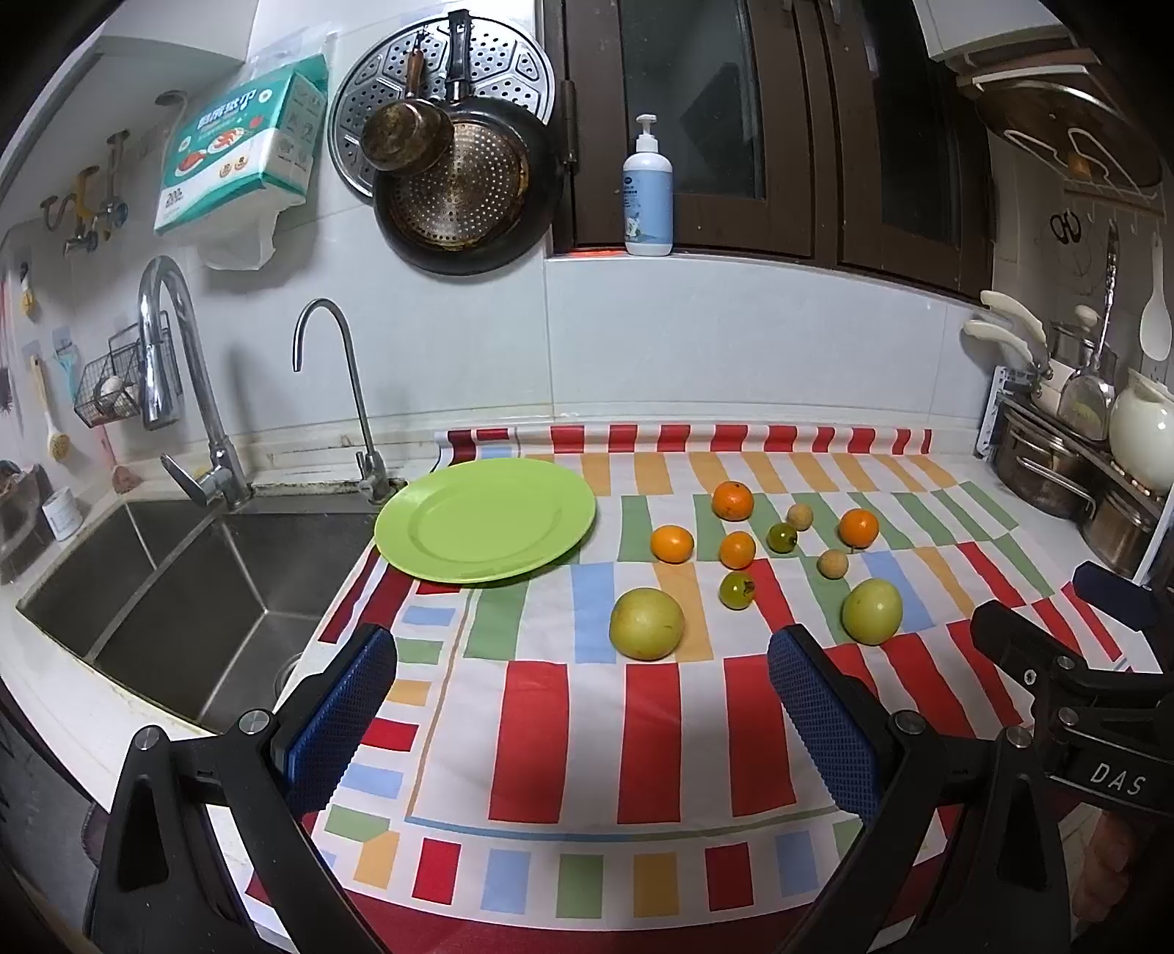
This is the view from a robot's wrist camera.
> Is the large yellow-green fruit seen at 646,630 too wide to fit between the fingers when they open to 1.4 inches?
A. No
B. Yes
B
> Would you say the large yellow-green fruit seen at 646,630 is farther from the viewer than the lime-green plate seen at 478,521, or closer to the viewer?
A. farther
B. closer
B
